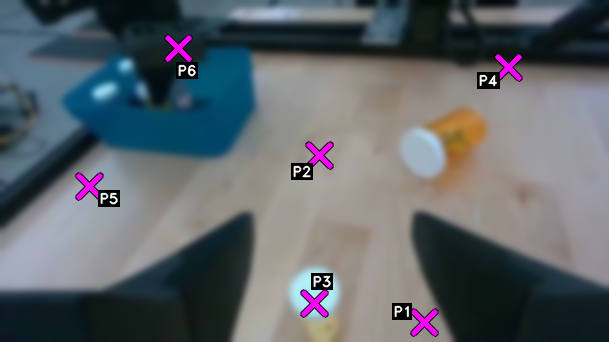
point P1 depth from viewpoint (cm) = 19.9
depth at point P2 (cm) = 31.6
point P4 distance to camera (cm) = 37.8
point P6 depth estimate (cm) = 23.5
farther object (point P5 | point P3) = point P5
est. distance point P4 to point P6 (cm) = 37.9
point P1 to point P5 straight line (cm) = 34.5
